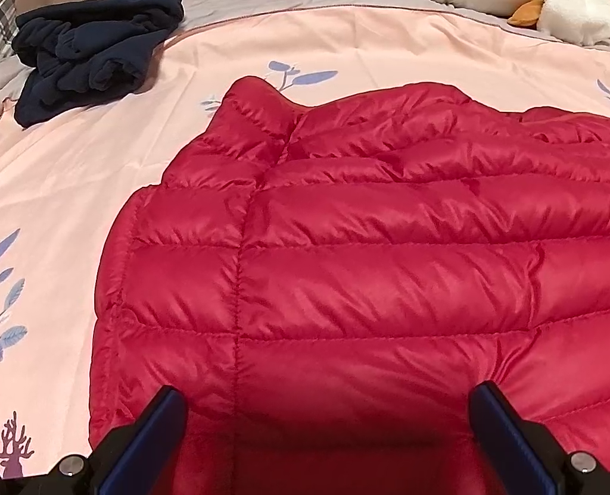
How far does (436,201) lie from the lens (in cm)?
13.1

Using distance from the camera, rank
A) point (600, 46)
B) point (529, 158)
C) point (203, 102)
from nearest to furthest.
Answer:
point (529, 158) → point (203, 102) → point (600, 46)

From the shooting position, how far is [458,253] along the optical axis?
11.9 cm

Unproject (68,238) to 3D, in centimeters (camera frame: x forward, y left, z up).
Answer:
(26.2, 19.9, 1.2)

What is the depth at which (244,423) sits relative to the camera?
0.103m

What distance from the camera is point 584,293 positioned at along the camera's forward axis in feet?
0.345

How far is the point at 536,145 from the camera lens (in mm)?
150

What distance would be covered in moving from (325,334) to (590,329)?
98 mm

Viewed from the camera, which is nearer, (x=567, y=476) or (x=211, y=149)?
(x=567, y=476)

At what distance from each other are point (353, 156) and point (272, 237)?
0.068m

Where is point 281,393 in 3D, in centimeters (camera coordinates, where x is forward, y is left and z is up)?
(10.5, 0.8, -4.4)

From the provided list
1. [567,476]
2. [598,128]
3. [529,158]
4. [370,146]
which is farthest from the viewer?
[598,128]

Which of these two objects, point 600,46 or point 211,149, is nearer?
point 211,149

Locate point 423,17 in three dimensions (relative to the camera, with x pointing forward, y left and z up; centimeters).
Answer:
(46.6, -17.4, 36.3)

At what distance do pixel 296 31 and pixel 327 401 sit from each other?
528 mm

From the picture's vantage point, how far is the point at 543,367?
0.098 meters

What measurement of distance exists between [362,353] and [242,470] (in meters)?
0.052

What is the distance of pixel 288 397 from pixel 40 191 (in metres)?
0.379

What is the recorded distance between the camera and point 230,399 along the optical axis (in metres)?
0.106

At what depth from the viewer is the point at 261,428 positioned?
0.101 meters

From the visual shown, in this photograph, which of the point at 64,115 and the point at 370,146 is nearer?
the point at 370,146

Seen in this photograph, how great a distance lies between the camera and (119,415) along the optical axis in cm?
10.9

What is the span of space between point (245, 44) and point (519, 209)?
1.633 ft
